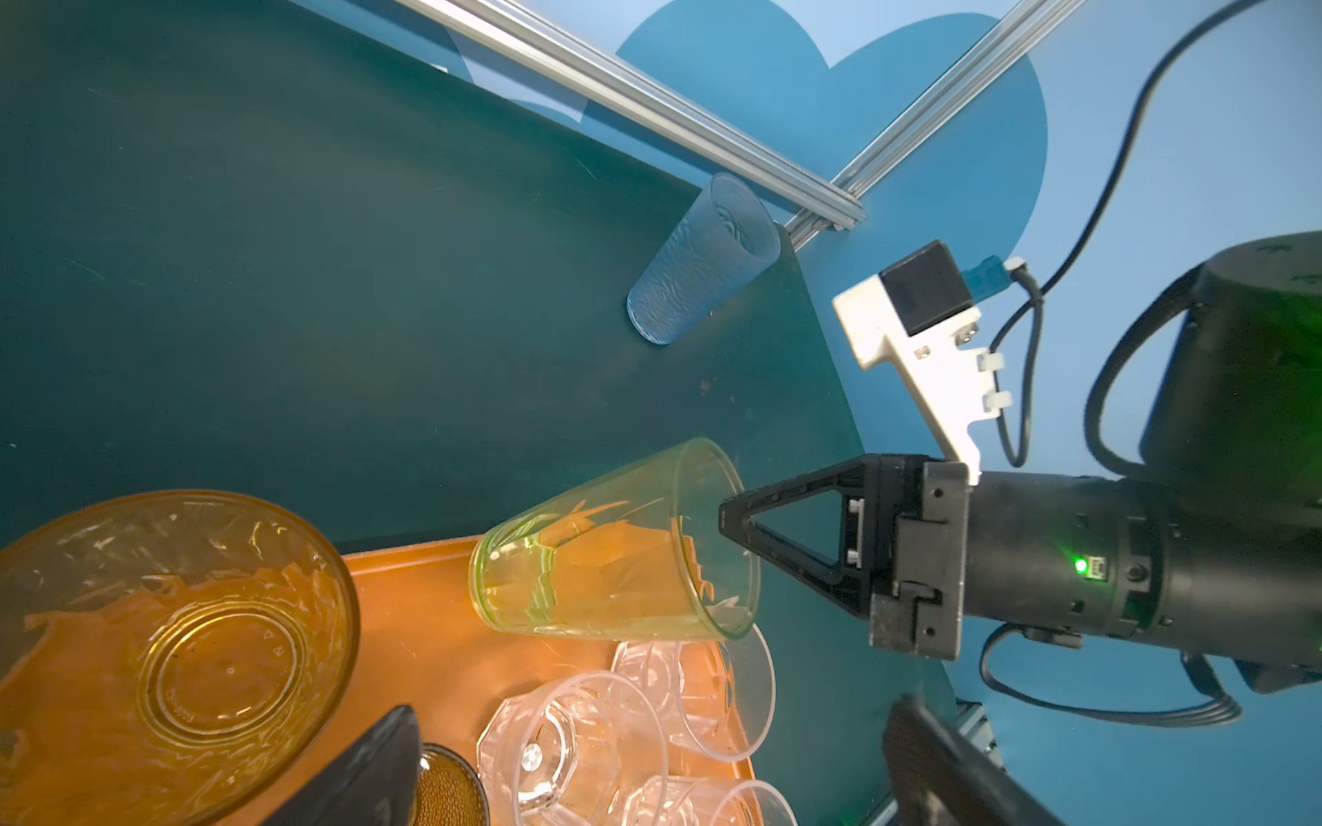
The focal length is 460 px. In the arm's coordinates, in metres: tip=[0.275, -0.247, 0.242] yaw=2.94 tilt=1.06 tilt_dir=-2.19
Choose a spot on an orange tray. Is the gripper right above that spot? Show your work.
Orange tray: at (438, 663)
Spot straight below the gripper: (409, 712)
Gap right in the image ~ 0.010 m
Gap up in the image ~ 0.025 m
Image right, in the arm's axes = (cos(yaw), sin(yaw)) = (cos(2.94), sin(2.94)) = (-0.980, 0.200)
Image up, in the arm's axes = (-sin(yaw), cos(yaw)) = (-0.200, -0.980)
Move = gap right * image right + gap up * image up = 0.010 * (-0.980, 0.200) + 0.025 * (-0.200, -0.980) = (-0.015, -0.022) m
Target = tip + move = (0.275, -0.247) + (-0.015, -0.022) = (0.260, -0.269) m
Distance to move = sqrt((-0.015)**2 + (-0.022)**2) = 0.027 m
Lined up (within 0.02 m)? 0.027 >= 0.02, so no
